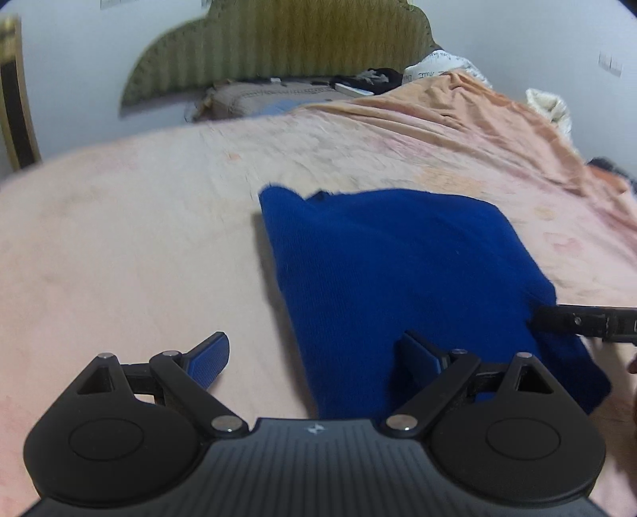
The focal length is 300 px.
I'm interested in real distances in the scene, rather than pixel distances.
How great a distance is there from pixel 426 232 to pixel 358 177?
0.149 metres

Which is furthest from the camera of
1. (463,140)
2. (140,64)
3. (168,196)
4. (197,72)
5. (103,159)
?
(197,72)

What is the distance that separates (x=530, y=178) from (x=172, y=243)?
540 mm

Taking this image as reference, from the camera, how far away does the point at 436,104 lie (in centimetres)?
61.8

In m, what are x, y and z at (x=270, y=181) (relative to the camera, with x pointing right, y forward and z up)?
(-0.053, 0.340, 0.098)

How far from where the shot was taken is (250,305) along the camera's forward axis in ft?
0.676

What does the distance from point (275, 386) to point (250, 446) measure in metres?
0.114

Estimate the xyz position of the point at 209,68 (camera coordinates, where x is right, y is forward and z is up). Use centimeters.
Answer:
(-45.3, 101.7, 84.1)

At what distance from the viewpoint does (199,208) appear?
293 millimetres

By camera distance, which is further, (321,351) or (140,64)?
(140,64)

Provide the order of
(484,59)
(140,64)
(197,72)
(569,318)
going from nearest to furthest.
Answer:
(569,318)
(140,64)
(197,72)
(484,59)

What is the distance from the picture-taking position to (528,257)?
213 millimetres

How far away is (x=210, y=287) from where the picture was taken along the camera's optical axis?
215 mm

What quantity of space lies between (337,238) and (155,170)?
0.992ft

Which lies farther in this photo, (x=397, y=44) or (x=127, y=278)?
(x=397, y=44)

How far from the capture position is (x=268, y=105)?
2.584 ft

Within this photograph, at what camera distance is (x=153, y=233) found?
258 mm

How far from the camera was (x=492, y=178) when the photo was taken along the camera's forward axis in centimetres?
39.9

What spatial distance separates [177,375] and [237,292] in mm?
136

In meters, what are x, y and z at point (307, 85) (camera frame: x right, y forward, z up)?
(-0.034, 1.127, 0.777)

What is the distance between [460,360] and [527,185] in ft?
1.503

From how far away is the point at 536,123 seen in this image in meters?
0.541

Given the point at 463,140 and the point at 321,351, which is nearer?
the point at 321,351
